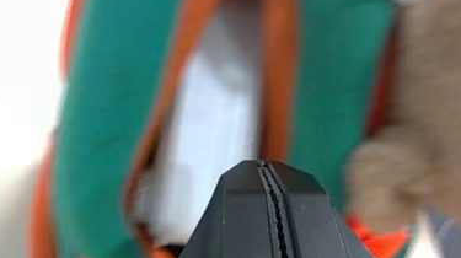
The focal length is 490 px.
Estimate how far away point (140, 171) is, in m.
0.118
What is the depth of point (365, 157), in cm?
11.8
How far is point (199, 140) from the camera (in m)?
0.116
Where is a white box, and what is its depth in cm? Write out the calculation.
Position in the image: (214, 127)
Edges: (173, 110), (258, 142)
Apparent size = sqrt((258 - 173)^2 + (142 - 110)^2) = 91 px
True size ≈ 2.2 cm
Distance from the camera = focal length * true size / apparent size = 490 * 2.2 / 91 = 11.8 cm
